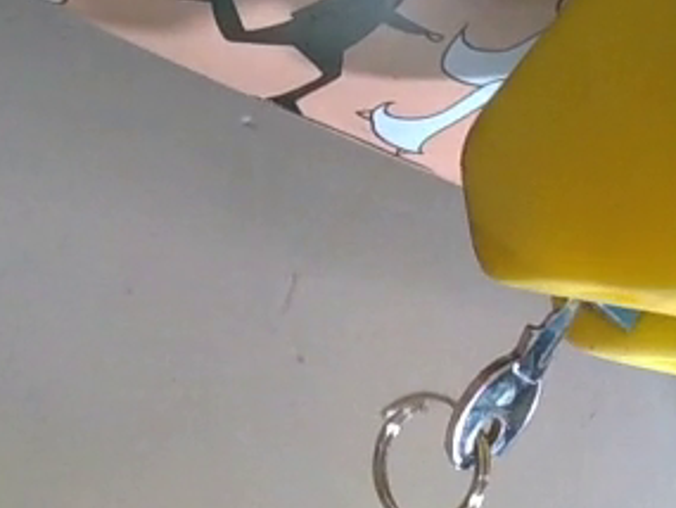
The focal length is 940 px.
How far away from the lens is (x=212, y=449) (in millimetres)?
120

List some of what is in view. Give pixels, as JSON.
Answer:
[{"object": "thin wire ring", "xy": [430, 471]}, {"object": "small silvery key", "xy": [508, 395]}]

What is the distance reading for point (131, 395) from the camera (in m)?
0.114

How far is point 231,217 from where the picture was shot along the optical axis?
0.136m

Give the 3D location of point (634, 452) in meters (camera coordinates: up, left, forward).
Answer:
(-0.044, -0.066, 0.202)

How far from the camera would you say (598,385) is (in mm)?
199

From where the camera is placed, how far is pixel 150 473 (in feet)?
0.369

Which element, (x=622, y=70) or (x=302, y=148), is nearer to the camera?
(x=622, y=70)

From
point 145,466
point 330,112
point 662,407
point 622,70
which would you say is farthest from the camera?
point 662,407

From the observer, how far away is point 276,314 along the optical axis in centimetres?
13.7

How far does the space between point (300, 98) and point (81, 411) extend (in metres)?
0.056

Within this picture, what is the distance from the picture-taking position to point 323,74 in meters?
0.132

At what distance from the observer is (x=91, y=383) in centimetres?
11.1

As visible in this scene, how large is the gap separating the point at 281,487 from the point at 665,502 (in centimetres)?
11.8

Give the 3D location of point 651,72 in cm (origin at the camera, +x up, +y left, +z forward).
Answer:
(1.4, -2.4, 7.2)

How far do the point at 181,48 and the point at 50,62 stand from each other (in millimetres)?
17

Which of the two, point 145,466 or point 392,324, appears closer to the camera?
point 145,466

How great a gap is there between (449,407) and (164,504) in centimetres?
6.2
